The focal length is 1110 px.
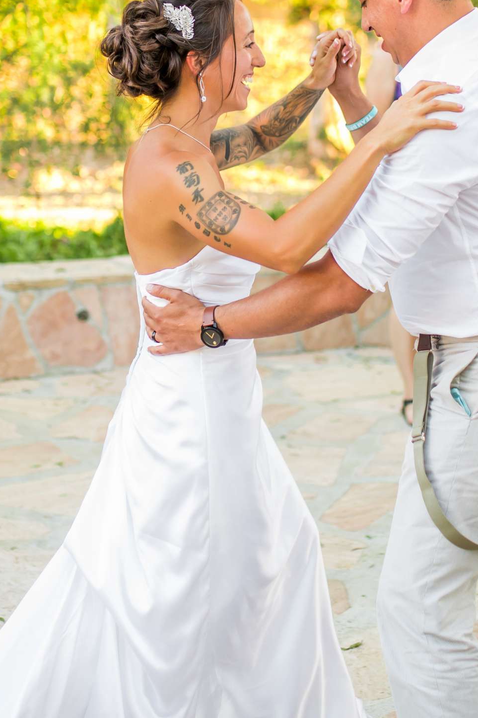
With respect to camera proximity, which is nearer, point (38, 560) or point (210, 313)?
point (210, 313)

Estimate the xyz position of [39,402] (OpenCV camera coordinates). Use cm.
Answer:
(-110, 24, 618)

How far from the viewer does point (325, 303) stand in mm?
2378

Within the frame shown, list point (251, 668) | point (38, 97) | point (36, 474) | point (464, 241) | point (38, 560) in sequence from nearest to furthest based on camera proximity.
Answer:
point (464, 241), point (251, 668), point (38, 560), point (36, 474), point (38, 97)

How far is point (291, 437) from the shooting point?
563cm

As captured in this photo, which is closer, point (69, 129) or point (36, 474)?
point (36, 474)

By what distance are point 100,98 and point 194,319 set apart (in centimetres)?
617

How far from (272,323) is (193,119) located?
0.60 meters

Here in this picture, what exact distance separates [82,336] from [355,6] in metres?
6.36

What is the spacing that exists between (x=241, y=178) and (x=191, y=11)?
1143cm

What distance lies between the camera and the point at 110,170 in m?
13.6

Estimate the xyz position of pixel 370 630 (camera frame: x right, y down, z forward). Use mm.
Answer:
(439, 907, 3715)

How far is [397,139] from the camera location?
7.25ft

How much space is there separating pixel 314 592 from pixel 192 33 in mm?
1418

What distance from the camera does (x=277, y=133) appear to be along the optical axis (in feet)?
10.9

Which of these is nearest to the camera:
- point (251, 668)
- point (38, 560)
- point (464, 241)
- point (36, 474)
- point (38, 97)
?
point (464, 241)

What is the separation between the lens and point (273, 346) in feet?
23.3

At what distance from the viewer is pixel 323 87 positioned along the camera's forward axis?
118 inches

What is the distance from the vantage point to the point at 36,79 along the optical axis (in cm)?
772

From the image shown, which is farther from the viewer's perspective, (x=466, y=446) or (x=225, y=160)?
(x=225, y=160)

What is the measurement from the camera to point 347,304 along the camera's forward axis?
2375 mm

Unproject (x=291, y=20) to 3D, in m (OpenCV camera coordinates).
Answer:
(0.79, -5.08, 16.54)

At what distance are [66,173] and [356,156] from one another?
10549mm
